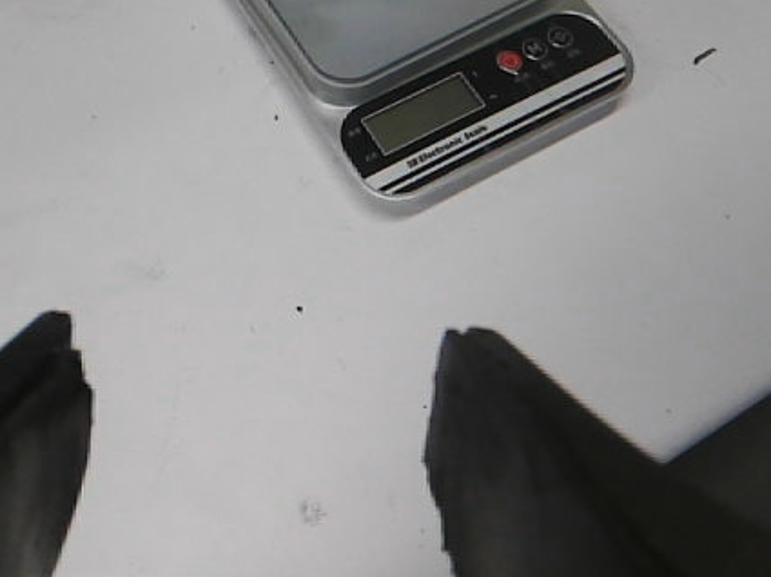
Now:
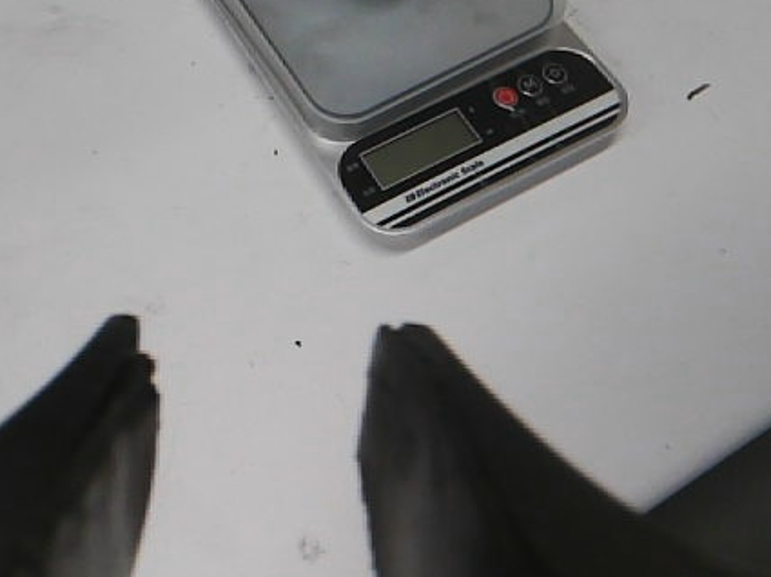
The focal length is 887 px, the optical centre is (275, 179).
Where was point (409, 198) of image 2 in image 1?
[411, 163]
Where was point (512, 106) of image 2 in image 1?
[516, 70]
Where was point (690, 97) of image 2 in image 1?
[696, 61]
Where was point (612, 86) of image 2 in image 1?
[617, 50]
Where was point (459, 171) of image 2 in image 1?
[462, 136]
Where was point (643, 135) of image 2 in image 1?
[648, 100]
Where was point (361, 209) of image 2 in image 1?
[363, 175]
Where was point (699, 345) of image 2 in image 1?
[702, 311]
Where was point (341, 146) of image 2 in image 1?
[343, 111]
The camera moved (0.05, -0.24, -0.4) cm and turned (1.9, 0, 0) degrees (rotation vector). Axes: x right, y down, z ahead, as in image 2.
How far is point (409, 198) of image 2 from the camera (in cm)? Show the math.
Same point in image 1: (411, 163)
Lens distortion: small
With the camera's turn undone = (411, 163) rotated by (-1.9, 0, 0) degrees = (411, 192)
Disparity in y = 192 − 198 = -6 px, too small to triangulate
Depth ≈ 39.4 cm
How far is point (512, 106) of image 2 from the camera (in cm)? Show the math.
Same point in image 1: (516, 70)
Lens distortion: small
With the camera's turn undone = (516, 70) rotated by (-1.9, 0, 0) degrees = (515, 100)
Disparity in y = 100 − 106 = -6 px, too small to triangulate
Depth ≈ 41.7 cm
